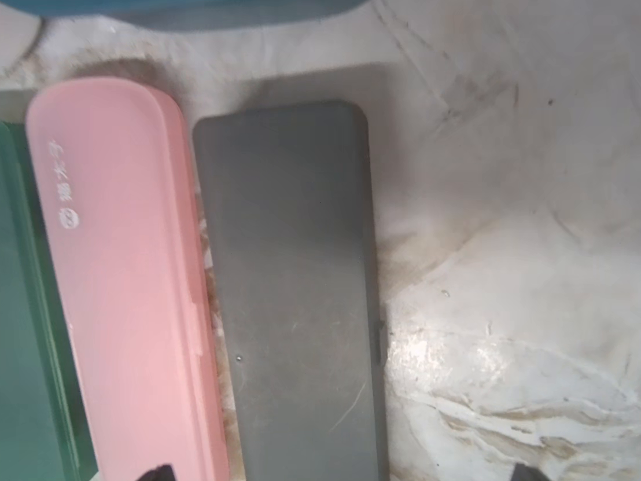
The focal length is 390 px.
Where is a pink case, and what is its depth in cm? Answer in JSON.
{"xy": [107, 128], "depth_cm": 17.3}
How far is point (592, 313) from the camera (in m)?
0.164
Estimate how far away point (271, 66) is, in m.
0.170
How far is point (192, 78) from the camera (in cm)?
17.9
